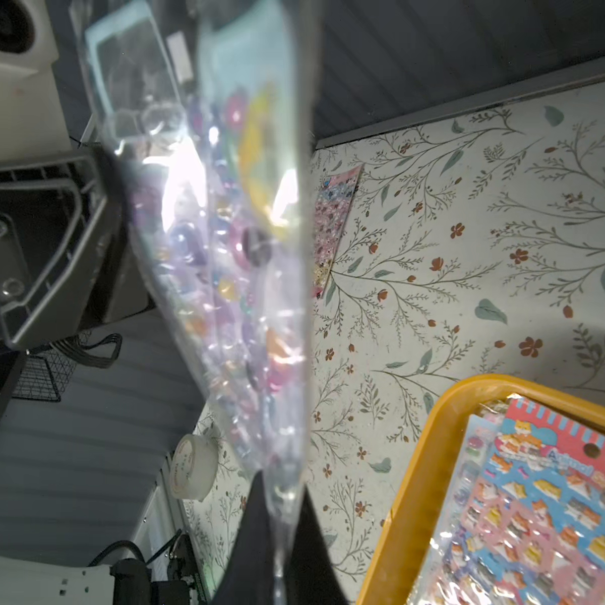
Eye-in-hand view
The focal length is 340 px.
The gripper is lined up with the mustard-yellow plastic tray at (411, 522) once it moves 9.6 centimeters right and 17.0 centimeters down.
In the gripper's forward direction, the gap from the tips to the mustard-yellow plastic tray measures 9.8 centimeters.
